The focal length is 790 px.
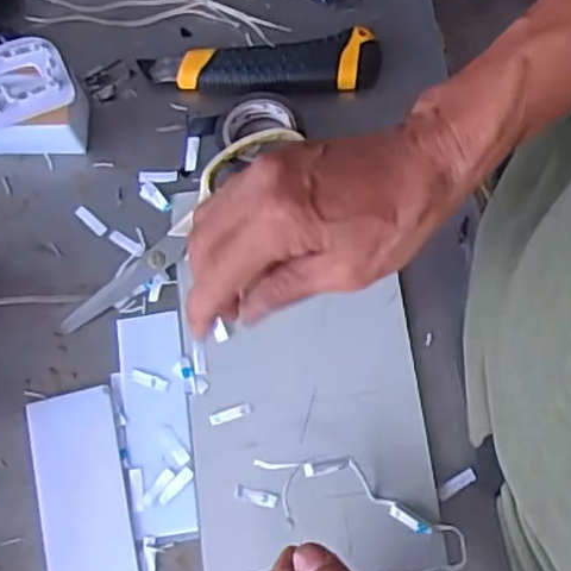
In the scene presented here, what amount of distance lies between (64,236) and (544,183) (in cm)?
31.3

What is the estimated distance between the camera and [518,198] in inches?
15.09

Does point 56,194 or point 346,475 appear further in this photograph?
point 56,194

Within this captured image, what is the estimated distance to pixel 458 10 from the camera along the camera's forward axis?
4.835 feet

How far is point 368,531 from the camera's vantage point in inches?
18.18

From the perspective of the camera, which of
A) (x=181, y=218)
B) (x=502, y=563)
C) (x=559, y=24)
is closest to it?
(x=559, y=24)

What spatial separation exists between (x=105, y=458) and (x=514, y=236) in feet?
0.899

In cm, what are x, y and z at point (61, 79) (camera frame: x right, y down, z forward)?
(-14.2, -13.1, 50.5)

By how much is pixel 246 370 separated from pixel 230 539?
9.8cm

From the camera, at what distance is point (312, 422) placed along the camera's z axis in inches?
18.87

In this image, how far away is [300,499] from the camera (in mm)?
465

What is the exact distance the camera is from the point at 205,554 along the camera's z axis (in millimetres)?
466

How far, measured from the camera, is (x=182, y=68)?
1.764 ft

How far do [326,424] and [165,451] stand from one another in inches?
3.84

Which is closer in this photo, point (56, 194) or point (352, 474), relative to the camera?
point (352, 474)

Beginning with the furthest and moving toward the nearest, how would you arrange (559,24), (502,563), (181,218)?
(181,218) → (502,563) → (559,24)

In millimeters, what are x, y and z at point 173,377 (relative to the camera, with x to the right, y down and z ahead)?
(-69, 56, 495)

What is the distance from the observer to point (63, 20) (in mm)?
570

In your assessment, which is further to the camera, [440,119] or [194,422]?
[194,422]

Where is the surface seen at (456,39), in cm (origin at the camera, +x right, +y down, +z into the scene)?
(30.9, -44.5, 140.5)

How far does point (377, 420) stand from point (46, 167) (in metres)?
0.280

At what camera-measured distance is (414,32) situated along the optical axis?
21.81 inches

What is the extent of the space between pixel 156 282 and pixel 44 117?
126 mm
